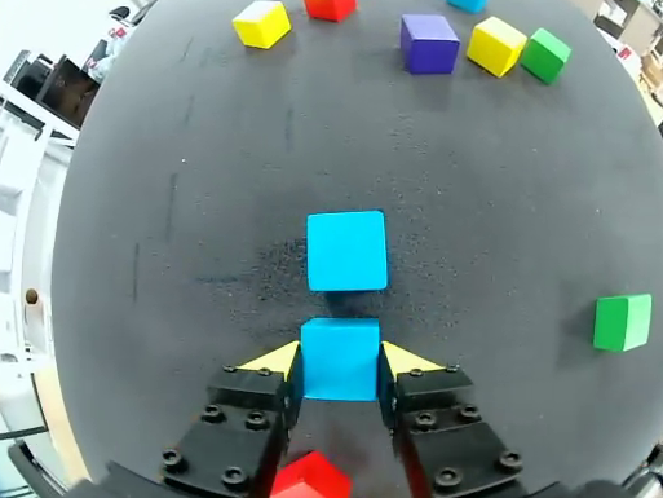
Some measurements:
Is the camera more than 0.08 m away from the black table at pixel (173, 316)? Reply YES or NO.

YES

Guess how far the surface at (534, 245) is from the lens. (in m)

Approx. 0.118 m

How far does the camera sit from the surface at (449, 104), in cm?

Approx. 13.8 cm

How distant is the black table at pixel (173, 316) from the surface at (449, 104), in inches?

Approx. 8.4 in

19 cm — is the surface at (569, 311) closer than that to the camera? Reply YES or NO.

YES

